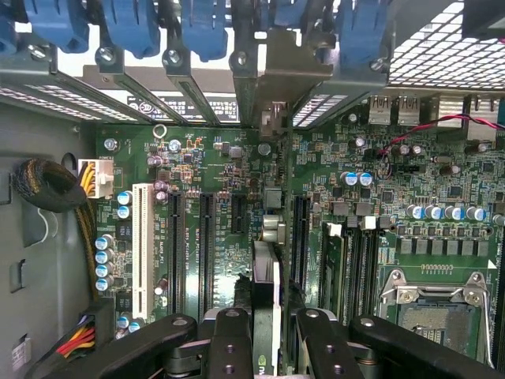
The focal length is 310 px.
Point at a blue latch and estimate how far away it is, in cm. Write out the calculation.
Location: (203, 28)
Edges: (182, 31), (225, 30)
Size in pixels = sqrt((225 - 182)^2 + (31 - 30)^2) = 43 px
Physical size: about 1.1 cm
Depth = focal length * physical size / size in pixels = 310 * 1.1 / 43 = 7.9 cm
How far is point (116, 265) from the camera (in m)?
0.21
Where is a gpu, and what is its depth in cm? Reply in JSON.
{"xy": [266, 289], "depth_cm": 12.4}
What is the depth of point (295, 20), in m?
0.09
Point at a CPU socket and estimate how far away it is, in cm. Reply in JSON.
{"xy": [434, 313], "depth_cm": 21.0}
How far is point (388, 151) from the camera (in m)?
0.20
